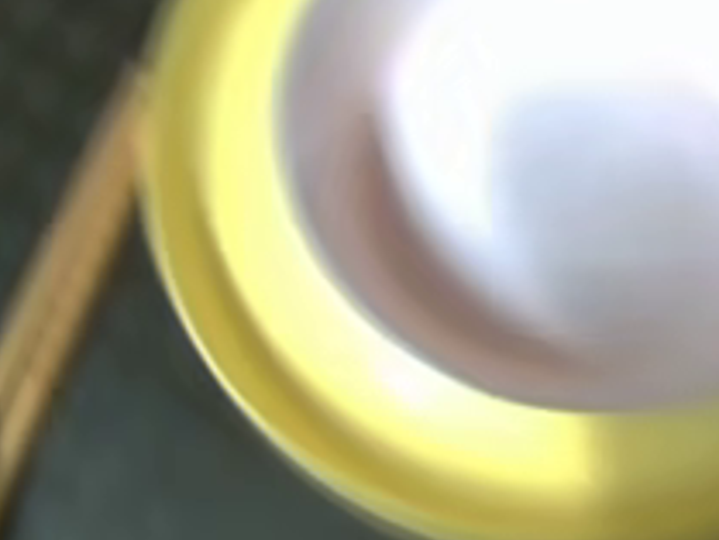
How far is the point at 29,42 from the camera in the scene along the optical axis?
11.28 inches

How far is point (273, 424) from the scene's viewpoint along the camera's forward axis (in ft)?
0.787

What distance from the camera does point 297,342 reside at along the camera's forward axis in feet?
0.840

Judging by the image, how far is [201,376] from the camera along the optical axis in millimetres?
261

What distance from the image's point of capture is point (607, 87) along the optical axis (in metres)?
0.268

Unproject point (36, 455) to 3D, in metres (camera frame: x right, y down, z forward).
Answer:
(-0.077, 0.044, 0.259)

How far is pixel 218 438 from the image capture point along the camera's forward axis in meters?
0.258

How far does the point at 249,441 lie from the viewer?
25.8cm

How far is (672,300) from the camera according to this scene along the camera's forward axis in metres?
0.254

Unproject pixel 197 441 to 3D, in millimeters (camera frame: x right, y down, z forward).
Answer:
(-38, 40, 258)

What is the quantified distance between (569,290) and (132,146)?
0.111 m

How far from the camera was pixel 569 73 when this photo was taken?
266 millimetres

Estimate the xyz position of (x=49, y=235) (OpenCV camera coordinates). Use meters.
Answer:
(-0.077, -0.008, 0.272)

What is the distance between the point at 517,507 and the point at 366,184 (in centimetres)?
7.9
